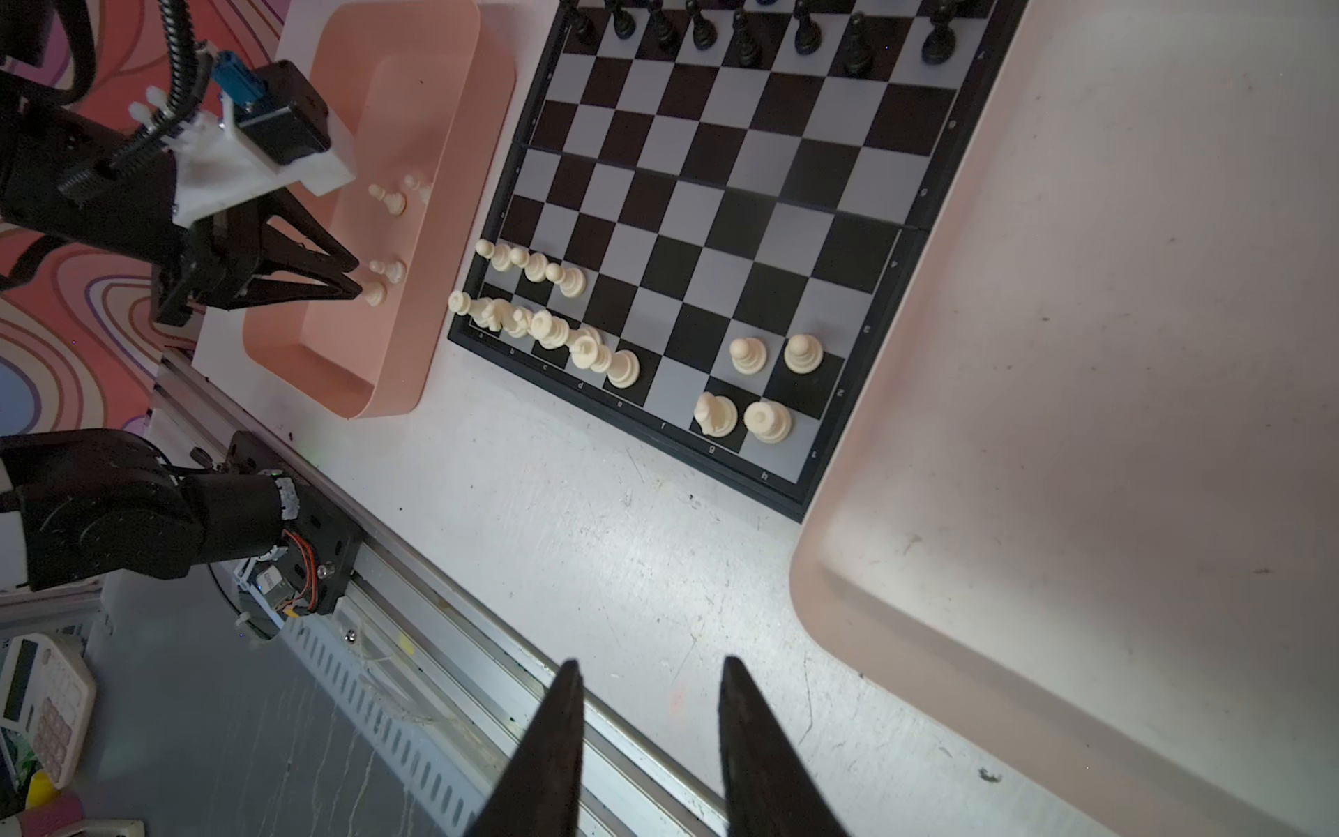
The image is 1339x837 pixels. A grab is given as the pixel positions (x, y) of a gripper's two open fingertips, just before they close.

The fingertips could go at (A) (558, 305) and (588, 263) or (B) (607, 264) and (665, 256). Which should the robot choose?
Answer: A

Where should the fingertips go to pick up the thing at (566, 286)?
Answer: [[560, 315], [588, 252]]

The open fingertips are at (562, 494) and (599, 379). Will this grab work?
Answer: No

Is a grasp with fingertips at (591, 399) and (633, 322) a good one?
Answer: Yes

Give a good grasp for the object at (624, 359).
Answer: [[591, 395], [626, 324]]

